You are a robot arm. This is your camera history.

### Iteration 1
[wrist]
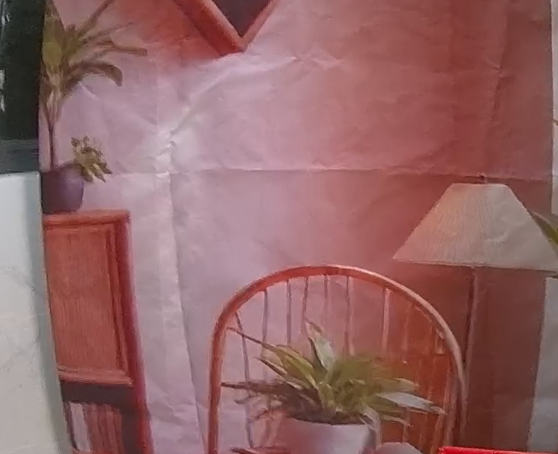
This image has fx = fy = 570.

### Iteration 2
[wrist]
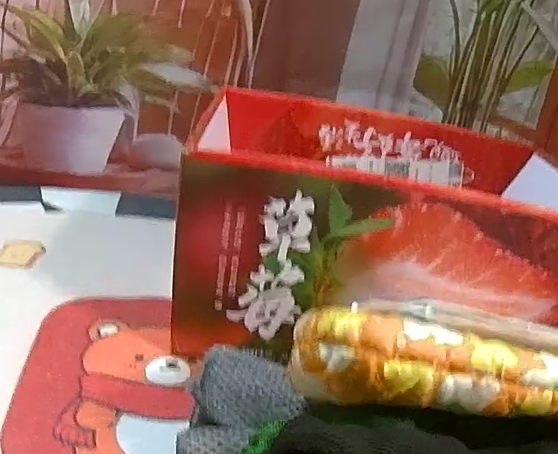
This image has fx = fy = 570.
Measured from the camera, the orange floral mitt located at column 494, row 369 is 17.2 centimetres away.
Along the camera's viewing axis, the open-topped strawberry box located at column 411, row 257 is 31.7 centimetres out.
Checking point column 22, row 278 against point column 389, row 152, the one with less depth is point column 22, row 278.

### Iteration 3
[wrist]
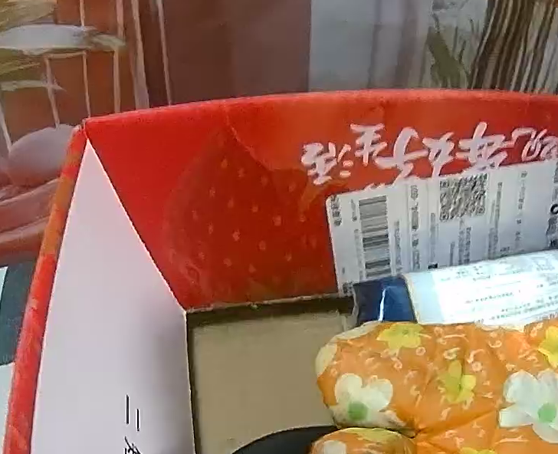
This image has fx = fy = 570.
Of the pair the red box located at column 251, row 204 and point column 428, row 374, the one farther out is the red box located at column 251, row 204.
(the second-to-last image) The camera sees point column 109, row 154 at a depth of 70.4 centimetres.
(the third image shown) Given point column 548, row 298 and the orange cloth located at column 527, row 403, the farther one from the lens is point column 548, row 298.
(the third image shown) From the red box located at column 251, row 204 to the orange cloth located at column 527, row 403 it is 14.4 centimetres.
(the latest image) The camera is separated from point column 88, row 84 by 40.9 centimetres.
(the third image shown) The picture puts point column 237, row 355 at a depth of 28.1 centimetres.
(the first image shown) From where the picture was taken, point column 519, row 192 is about 75.6 centimetres away.
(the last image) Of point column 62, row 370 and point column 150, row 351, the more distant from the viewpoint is point column 150, row 351.
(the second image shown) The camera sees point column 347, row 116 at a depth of 51.0 centimetres.
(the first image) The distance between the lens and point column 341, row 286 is 84.4 centimetres.
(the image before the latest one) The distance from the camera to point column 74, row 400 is 29.2 centimetres.
